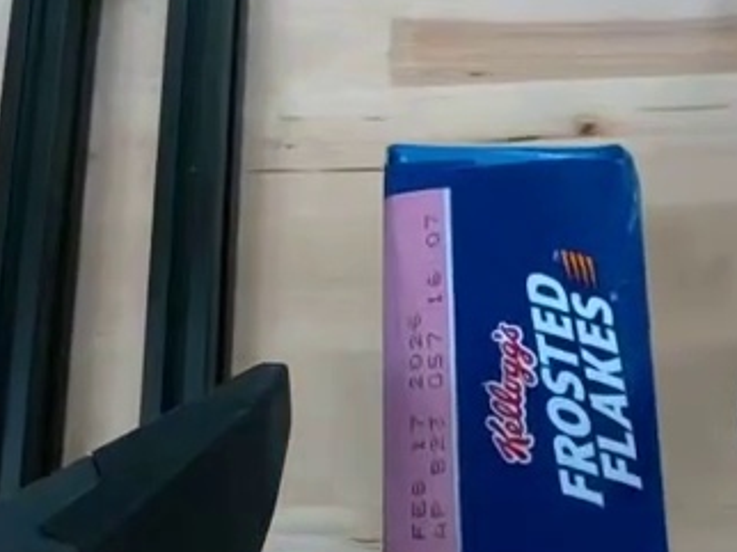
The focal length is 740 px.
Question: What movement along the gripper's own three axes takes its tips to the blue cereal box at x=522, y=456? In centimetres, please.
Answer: 0.1 cm left, then 0.4 cm down, then 0.8 cm back.

